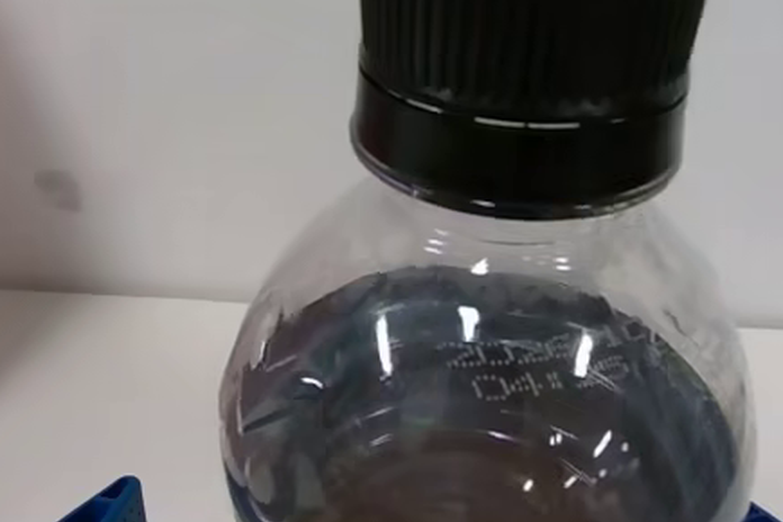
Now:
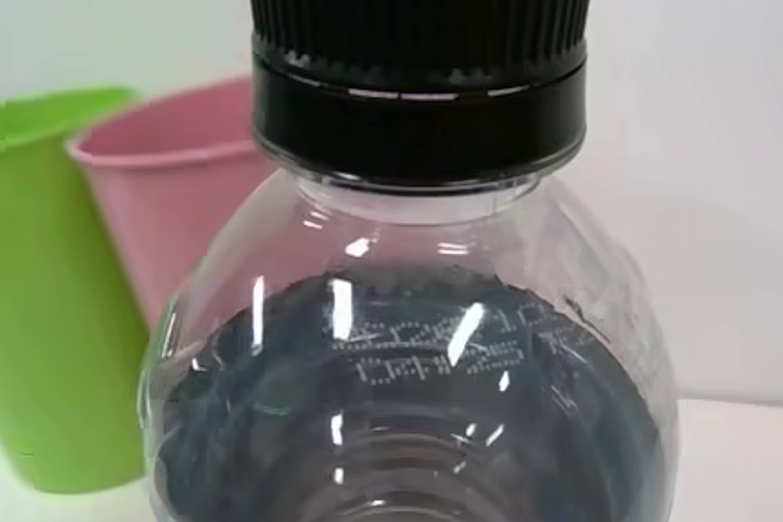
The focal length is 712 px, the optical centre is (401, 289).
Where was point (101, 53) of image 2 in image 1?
out of view
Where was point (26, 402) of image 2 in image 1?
out of view
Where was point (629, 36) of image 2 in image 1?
out of view
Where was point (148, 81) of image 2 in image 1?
out of view
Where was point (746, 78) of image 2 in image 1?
out of view
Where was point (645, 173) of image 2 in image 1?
out of view
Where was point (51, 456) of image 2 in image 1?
out of view
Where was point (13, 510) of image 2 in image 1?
out of view
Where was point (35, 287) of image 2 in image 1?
out of view
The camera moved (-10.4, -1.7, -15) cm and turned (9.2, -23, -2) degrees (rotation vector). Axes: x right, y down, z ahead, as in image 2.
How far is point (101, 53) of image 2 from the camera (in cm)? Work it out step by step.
In image 1: out of view, so can't triangulate
Depth ~ 49.0 cm
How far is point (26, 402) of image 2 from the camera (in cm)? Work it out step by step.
In image 1: out of view, so can't triangulate
Depth ~ 40.9 cm
